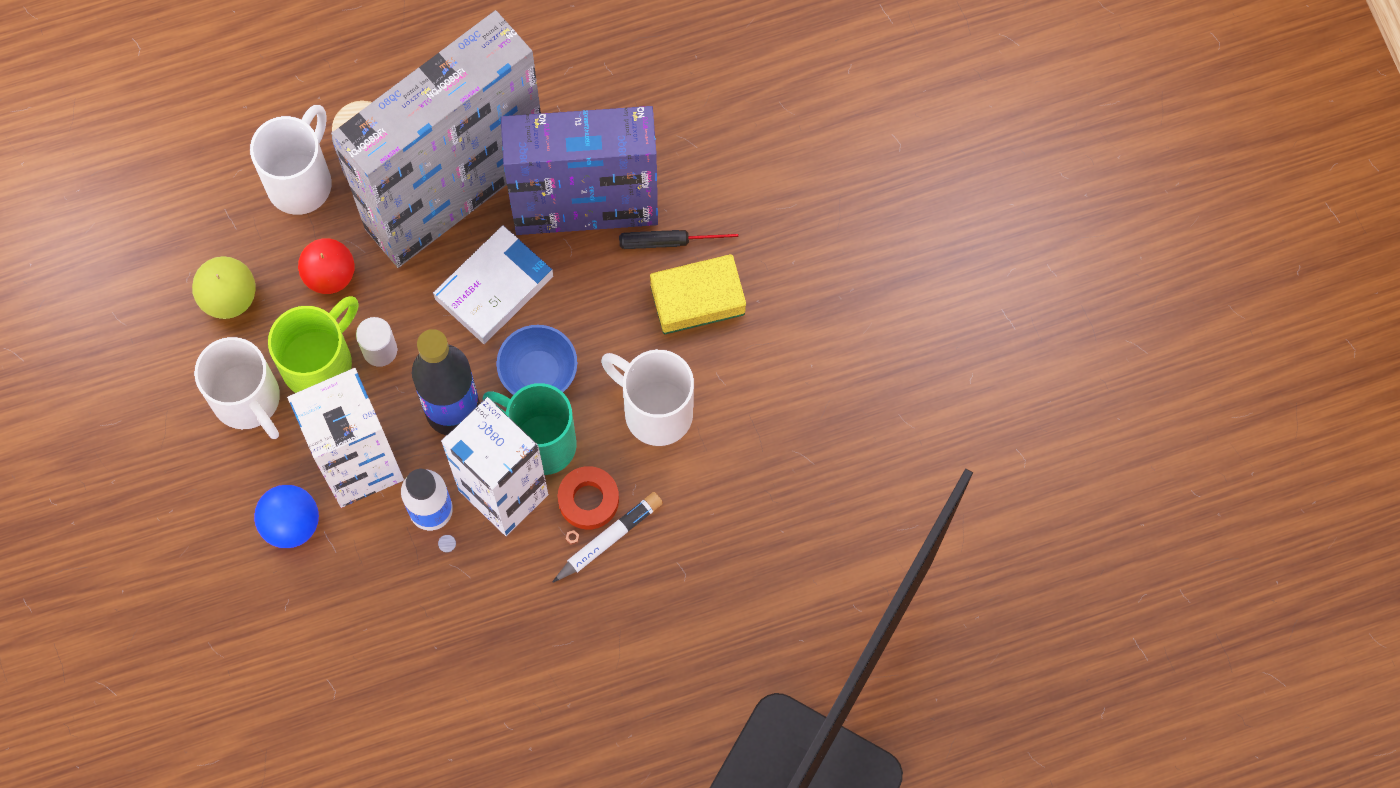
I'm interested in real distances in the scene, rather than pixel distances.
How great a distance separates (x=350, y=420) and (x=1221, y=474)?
3.055 ft

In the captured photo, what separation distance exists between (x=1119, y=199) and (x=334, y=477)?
0.918 metres

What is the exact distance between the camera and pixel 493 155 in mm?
2604

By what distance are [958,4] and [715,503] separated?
648 mm

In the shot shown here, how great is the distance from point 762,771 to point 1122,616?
416mm

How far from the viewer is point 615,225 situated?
8.795ft

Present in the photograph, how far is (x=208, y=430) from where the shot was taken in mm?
2619

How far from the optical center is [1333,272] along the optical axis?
2682mm

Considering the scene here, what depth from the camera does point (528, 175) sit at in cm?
252.1

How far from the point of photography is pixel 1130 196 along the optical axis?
106.52 inches

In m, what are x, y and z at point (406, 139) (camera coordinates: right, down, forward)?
(-0.292, -0.253, 2.421)

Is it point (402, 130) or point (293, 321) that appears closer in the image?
point (402, 130)

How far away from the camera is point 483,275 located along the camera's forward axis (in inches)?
104.19

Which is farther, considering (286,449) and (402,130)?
(286,449)

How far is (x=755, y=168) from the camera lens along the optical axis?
2711 mm

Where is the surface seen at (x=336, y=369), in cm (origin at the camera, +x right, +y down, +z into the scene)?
(-38.6, -2.6, 258.1)

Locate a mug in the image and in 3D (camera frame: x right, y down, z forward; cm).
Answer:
(311, 344), at (-42.2, -5.4, 264.4)

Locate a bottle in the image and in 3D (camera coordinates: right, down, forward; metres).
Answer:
(426, 499), at (-0.281, 0.108, 2.500)
